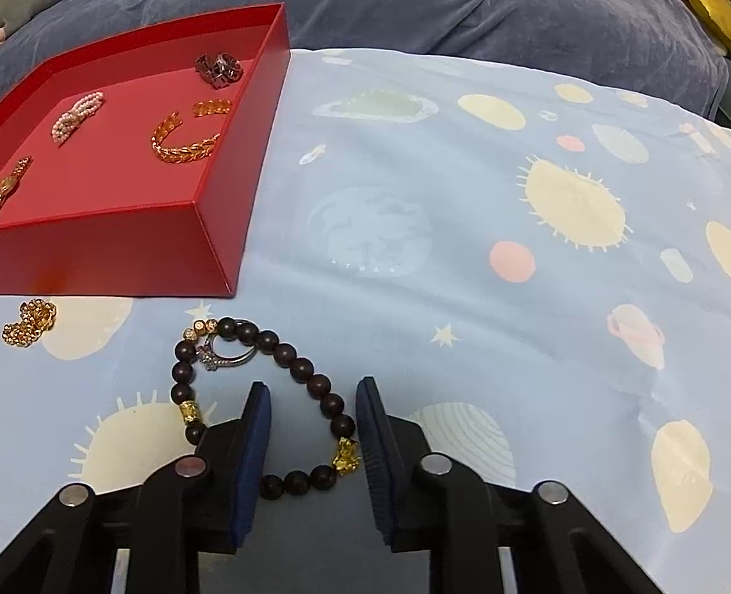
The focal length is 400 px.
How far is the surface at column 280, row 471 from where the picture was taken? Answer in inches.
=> 4.5
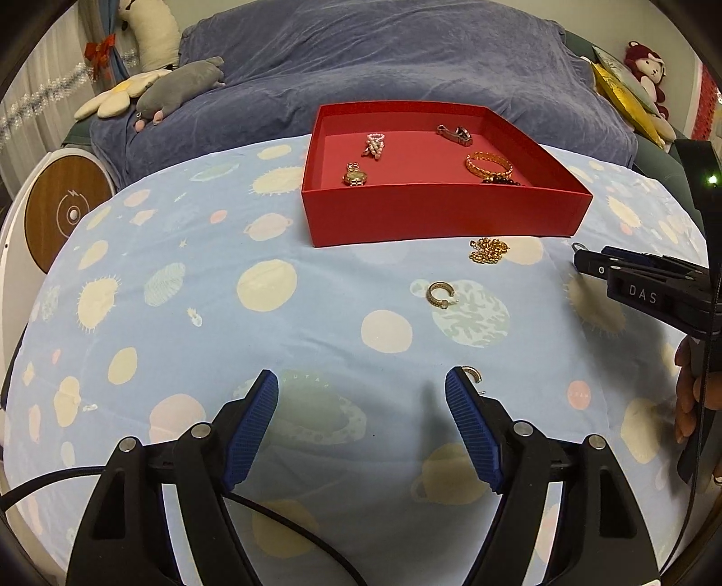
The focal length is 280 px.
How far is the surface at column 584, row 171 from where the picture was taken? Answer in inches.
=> 11.9
